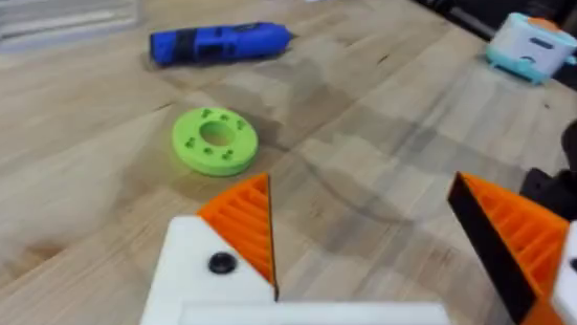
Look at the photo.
Measure the straight-line distance from the bright blue cylindrical powered screwdriver seen at [220, 42] to pixel [469, 149].
1: 17.5 cm
2: 37.6 cm
3: 80.7 cm
2

What's the z-distance of the bright blue cylindrical powered screwdriver seen at [220, 42] from the camera?
1: 49.3 cm
2: 23.5 cm
1

Give me the range from the camera to pixel [82, 25].
1: 84.5 cm
2: 47.3 cm
3: 26.4 cm
4: 151.0 cm
2

